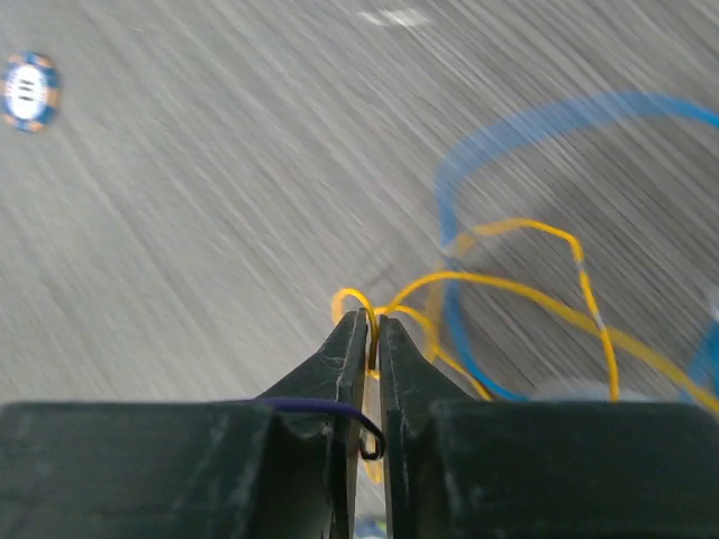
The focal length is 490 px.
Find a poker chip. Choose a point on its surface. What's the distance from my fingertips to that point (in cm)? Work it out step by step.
Where the fingertips would meet: pixel (370, 326), depth ≈ 14.9 cm
Poker chip: pixel (28, 81), depth ≈ 24.8 cm
Forward = object depth − fingertip depth = 24.8 − 14.9 = 9.9 cm
Right of the fingertips ≈ -17.8 cm
Down from the fingertips ≈ -11.5 cm
Straight-line distance = √(forward² + right² + down²) = √(9.9² + (-17.8)² + (-11.5)²) = 23.4 cm
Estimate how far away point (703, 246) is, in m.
0.140
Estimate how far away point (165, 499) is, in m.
0.030
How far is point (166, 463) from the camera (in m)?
0.032
